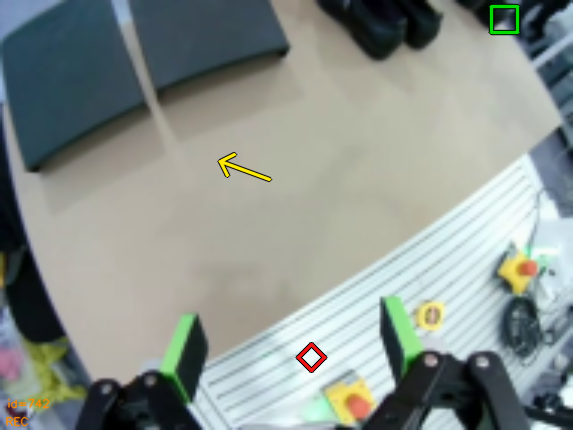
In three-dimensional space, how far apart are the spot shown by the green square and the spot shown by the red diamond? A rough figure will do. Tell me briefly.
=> Around 93 centimeters.
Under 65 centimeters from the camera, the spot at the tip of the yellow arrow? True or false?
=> True
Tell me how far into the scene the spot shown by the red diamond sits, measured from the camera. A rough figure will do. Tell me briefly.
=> The spot shown by the red diamond sits about 59 centimeters away.
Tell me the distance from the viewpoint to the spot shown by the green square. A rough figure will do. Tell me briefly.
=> The spot shown by the green square sits about 59 centimeters away.
